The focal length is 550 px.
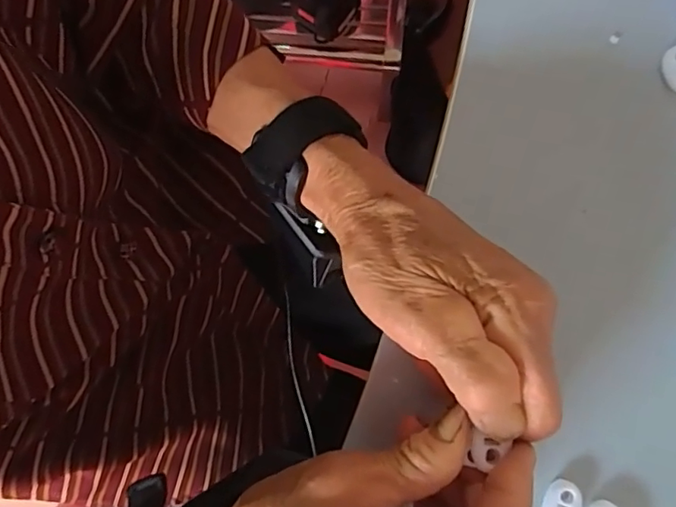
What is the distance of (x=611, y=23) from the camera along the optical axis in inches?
10.28

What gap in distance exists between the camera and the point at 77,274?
28.8 cm

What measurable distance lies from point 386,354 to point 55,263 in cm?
16.2

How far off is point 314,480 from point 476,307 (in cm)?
8.4

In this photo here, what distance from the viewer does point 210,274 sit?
1.298 ft

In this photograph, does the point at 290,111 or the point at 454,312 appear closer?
the point at 454,312

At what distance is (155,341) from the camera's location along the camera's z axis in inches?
14.78

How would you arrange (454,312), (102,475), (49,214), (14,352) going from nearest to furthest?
(454,312), (49,214), (14,352), (102,475)

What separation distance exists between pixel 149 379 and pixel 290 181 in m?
0.201

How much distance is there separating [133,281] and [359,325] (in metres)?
0.192

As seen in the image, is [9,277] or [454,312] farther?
[9,277]

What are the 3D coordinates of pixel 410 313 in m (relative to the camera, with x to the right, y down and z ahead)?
(0.025, 0.020, 0.190)

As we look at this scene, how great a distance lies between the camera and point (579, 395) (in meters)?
0.253

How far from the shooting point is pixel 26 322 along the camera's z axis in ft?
0.887

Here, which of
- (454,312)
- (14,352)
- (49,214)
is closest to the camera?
(454,312)

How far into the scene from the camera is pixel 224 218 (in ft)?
1.273

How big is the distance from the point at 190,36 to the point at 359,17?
0.605 m

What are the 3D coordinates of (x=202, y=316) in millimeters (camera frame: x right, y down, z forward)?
(-100, 46, 405)

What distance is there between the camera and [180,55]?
0.268m

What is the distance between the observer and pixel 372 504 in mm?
194

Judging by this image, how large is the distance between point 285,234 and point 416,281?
239 millimetres

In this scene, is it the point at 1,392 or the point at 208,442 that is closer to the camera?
the point at 1,392

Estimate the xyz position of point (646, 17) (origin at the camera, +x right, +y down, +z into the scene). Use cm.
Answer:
(14.4, -11.1, 26.0)
